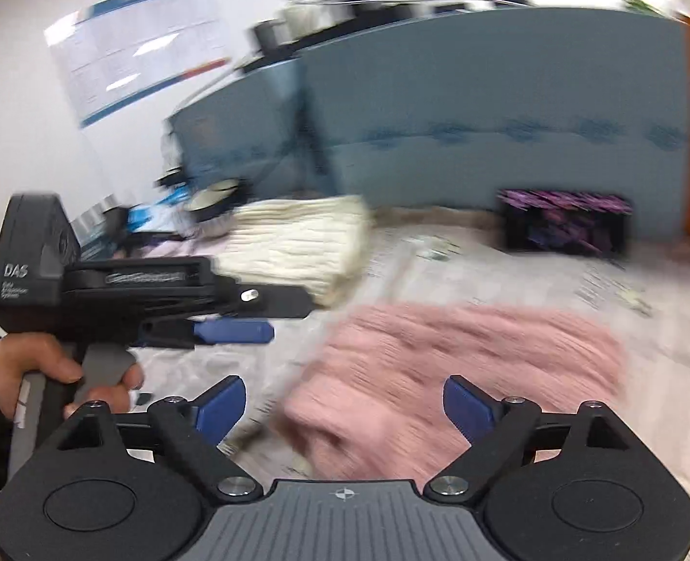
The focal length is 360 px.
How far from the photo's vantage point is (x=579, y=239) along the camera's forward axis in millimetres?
324

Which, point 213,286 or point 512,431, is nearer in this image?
point 512,431

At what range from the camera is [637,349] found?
202 mm

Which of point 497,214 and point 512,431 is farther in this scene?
point 497,214

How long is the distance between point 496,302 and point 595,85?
0.252m

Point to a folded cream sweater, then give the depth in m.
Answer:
(296,248), 0.407 m

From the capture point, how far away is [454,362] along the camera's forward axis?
0.234m

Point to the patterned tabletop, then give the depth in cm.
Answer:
(523, 282), 30.6 cm

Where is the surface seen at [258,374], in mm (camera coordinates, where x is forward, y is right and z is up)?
(315, -79, -85)

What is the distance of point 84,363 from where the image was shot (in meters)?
0.163

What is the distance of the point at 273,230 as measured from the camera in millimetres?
460

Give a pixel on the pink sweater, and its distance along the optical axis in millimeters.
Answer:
(461, 359), 235 millimeters

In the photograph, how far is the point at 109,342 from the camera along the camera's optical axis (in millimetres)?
173

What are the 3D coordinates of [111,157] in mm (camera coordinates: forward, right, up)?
(1735, -1380, 744)

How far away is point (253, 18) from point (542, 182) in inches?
111.21

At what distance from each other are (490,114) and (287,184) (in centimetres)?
33.9

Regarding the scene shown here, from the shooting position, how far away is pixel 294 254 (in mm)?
400

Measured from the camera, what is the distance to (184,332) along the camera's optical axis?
0.223 meters

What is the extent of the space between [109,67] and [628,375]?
252.4cm

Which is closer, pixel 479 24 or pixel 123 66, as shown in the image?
pixel 479 24
